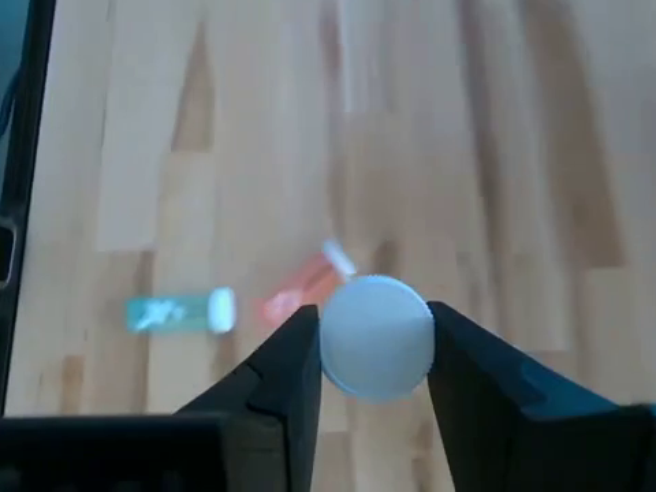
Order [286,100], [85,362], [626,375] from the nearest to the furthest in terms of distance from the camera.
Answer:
[626,375] → [85,362] → [286,100]

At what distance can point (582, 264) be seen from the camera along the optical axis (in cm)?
27.9

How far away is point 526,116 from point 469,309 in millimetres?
140

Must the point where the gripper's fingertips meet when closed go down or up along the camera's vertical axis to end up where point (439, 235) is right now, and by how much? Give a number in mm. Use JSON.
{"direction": "up", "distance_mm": 26}

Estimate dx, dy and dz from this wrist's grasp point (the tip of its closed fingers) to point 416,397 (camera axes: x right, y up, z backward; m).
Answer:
(0.042, -0.073, -0.159)

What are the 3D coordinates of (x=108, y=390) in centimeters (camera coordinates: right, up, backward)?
(-13.9, -9.1, -28.0)

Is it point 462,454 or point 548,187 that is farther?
point 548,187

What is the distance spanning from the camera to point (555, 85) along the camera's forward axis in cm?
30.7

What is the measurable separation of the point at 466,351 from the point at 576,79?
0.305m

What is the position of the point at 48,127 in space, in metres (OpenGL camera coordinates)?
(-0.205, 0.087, -0.326)

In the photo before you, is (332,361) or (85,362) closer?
(332,361)

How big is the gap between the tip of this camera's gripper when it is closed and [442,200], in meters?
0.202

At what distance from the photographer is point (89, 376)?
0.283 meters

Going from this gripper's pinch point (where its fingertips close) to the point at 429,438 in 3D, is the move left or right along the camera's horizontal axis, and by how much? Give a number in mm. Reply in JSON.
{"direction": "right", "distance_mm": 49}

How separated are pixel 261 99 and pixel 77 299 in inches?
7.35

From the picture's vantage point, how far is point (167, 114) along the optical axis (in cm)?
32.2

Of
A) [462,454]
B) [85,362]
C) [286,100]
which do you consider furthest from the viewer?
[286,100]

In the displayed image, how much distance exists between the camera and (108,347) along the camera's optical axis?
28.6cm

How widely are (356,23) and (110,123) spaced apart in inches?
7.68

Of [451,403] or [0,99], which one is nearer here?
[451,403]

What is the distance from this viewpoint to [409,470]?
0.260 m

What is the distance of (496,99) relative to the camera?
30.8 cm

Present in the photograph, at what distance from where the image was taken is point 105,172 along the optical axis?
0.315m

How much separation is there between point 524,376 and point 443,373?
1.9cm

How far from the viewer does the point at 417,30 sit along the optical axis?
12.77 inches

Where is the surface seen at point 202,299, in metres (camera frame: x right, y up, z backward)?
(-0.081, -0.035, -0.287)

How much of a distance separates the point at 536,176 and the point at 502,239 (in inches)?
1.97
